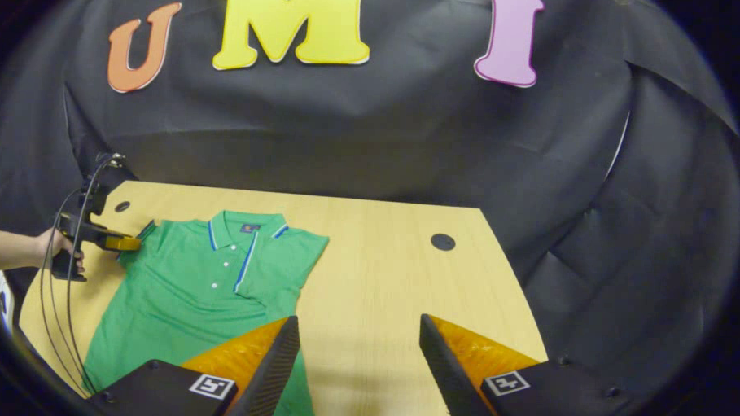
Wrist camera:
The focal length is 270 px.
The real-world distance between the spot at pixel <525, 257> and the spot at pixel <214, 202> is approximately 38 inches.
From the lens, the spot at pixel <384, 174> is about 24 inches away.
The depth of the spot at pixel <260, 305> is 14 inches.
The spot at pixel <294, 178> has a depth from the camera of 25 inches.
